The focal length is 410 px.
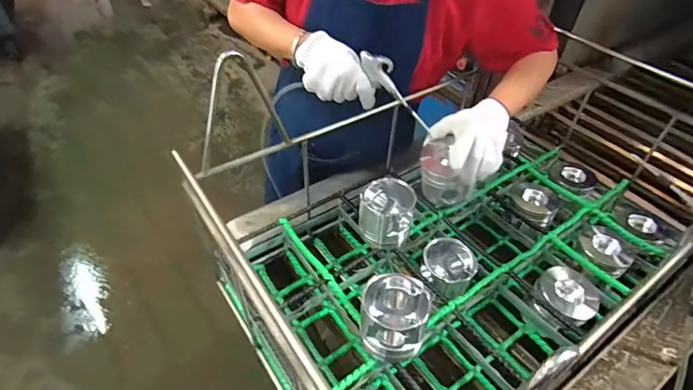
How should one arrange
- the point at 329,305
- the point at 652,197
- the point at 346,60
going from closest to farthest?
the point at 346,60
the point at 329,305
the point at 652,197

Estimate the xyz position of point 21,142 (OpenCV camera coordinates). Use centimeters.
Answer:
(-171.4, -27.6, 216.2)

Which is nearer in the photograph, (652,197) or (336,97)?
(336,97)

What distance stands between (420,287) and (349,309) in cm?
14.3

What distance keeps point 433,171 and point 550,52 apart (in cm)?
31.9

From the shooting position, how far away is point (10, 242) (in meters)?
1.682

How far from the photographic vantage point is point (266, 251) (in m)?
0.827

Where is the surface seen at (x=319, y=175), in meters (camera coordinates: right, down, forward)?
(-0.063, -0.045, 0.948)

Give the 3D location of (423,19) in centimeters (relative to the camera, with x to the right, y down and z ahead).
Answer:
(13.5, -30.9, 72.2)

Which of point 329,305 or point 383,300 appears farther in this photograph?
point 329,305

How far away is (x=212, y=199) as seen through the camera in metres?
1.904

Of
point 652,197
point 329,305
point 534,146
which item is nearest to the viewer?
point 329,305

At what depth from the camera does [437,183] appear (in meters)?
0.740

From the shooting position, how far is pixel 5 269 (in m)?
1.650

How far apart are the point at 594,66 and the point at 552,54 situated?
814 millimetres

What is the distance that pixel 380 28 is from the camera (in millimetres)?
743

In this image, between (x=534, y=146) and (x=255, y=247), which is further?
(x=534, y=146)

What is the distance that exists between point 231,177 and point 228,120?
70.0 cm

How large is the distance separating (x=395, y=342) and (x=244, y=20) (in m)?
0.634

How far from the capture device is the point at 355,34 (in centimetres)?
74.8

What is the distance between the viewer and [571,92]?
1286 millimetres

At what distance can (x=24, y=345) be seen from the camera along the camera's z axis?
5.227 feet

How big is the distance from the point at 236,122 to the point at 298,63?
185.7 cm
